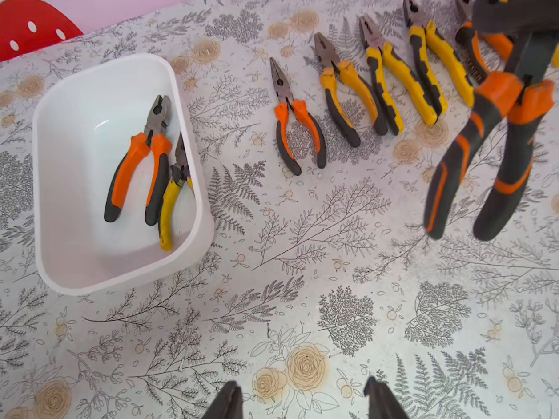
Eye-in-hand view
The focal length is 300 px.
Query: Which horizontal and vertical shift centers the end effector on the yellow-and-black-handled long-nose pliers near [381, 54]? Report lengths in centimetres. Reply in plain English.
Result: Pointing the fingers straight at the yellow-and-black-handled long-nose pliers near [381, 54] calls for a shift of 8.3cm right and 9.6cm up.
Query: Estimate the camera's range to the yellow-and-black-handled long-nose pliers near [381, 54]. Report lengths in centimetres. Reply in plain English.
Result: From the lens, the yellow-and-black-handled long-nose pliers near [381, 54] are about 36.2cm away.
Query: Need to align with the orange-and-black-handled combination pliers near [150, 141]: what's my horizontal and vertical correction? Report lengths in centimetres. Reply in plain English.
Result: Aligning the claw with the orange-and-black-handled combination pliers near [150, 141] in the end effector's frame takes 19.5cm left and 0.8cm up.
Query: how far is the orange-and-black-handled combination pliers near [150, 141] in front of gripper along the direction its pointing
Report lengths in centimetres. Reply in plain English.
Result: The orange-and-black-handled combination pliers near [150, 141] lie ahead of the gripper tips, along the gripper axis, by 29.8cm.
